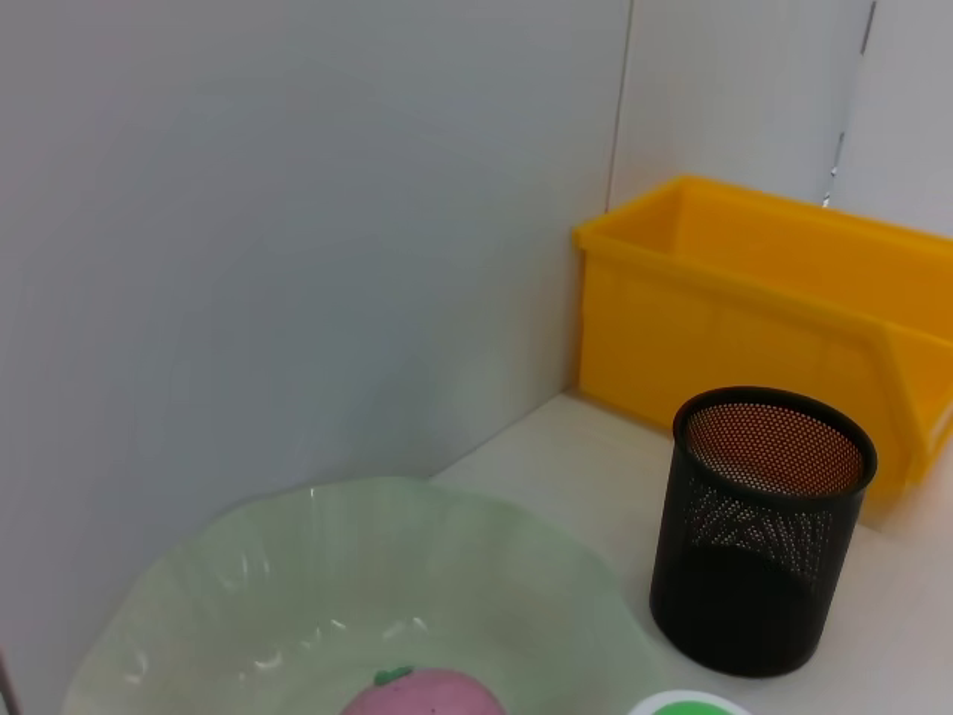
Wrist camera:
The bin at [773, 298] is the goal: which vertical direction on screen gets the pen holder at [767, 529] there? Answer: Up
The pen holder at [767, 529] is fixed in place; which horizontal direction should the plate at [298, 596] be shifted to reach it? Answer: Right
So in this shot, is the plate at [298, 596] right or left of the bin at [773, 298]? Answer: Left
